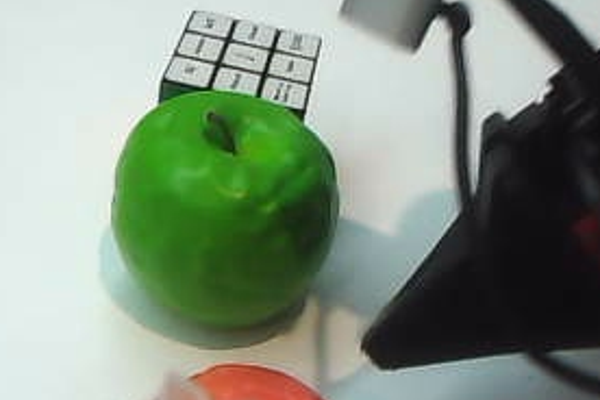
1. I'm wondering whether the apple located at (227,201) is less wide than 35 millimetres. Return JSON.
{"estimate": false}
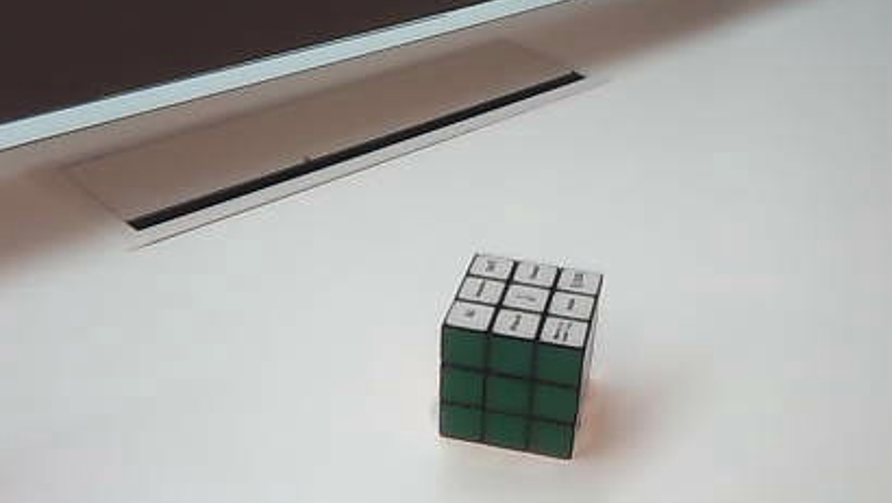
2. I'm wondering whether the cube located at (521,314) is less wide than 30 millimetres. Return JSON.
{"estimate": false}
